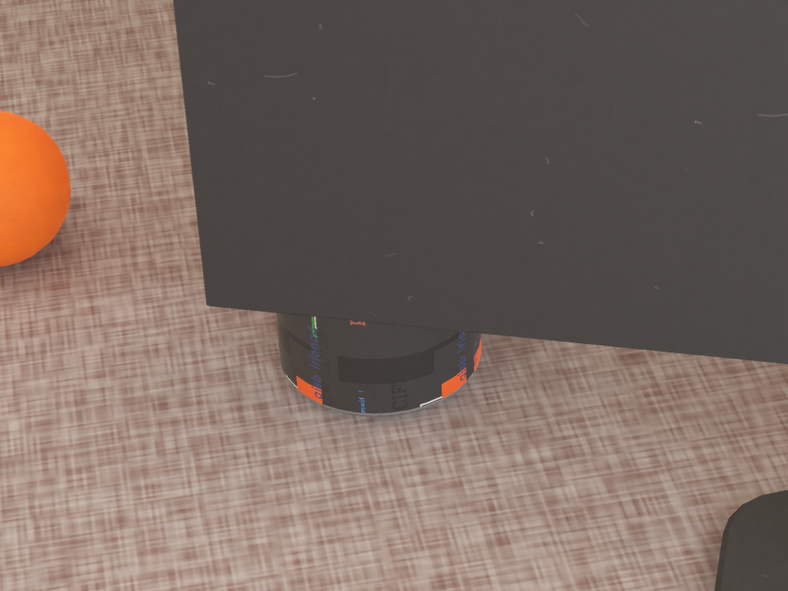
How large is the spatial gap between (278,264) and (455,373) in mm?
185

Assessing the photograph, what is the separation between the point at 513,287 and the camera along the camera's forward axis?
1.997ft

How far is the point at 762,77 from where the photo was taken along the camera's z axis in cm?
55.4

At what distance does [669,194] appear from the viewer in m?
0.58

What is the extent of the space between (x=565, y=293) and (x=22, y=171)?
31.0cm

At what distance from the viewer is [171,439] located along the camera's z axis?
31.16 inches

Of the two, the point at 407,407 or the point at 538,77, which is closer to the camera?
the point at 538,77

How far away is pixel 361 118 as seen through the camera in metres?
0.59

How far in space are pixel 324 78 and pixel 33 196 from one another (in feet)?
0.97

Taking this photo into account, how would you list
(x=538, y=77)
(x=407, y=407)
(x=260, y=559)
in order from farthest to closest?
(x=407, y=407), (x=260, y=559), (x=538, y=77)

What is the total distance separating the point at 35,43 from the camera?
1024mm

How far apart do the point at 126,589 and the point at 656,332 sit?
21.9 centimetres

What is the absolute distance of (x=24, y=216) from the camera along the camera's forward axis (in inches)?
33.46

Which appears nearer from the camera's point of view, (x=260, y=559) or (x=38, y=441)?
(x=260, y=559)

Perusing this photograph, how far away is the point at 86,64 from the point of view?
100.7cm

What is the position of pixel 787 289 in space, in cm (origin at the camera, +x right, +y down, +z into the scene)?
(10.4, -0.2, 59.0)

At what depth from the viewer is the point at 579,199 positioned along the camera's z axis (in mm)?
587

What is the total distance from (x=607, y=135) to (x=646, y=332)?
6.3 centimetres

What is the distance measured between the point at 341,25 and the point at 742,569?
245 millimetres

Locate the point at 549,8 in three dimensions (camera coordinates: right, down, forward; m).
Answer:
(0.039, -0.071, 0.555)

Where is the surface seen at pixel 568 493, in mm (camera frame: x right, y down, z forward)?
(59, 67, 760)

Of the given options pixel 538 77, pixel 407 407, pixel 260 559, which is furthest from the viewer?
pixel 407 407
